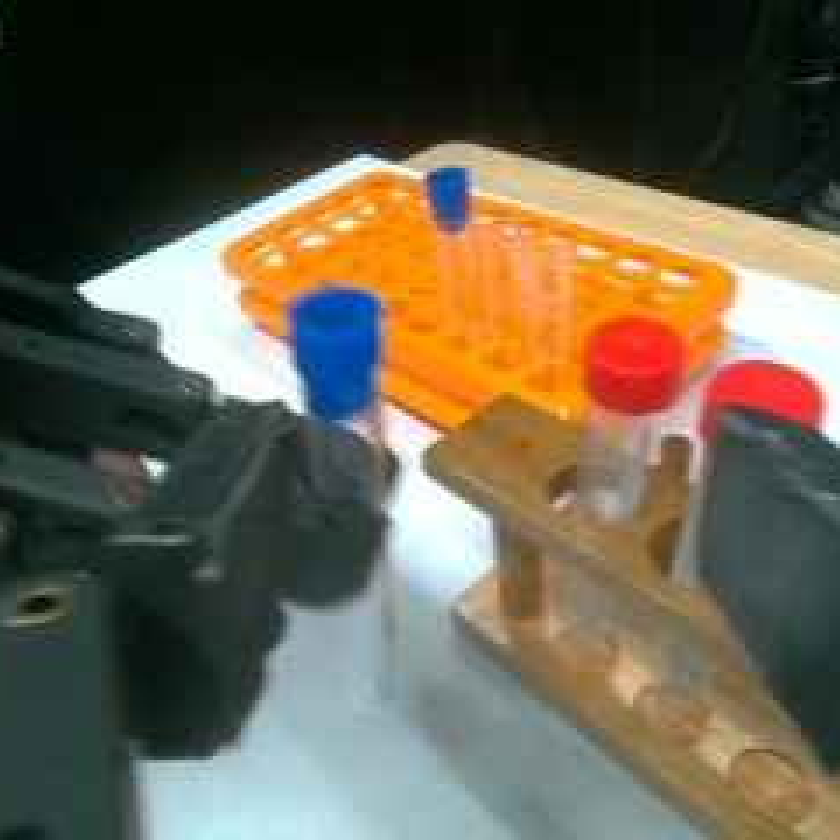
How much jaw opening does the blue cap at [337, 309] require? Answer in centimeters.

1.4 cm

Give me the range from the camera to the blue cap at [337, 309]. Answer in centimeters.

13.0 cm

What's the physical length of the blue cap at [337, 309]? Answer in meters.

0.022 m

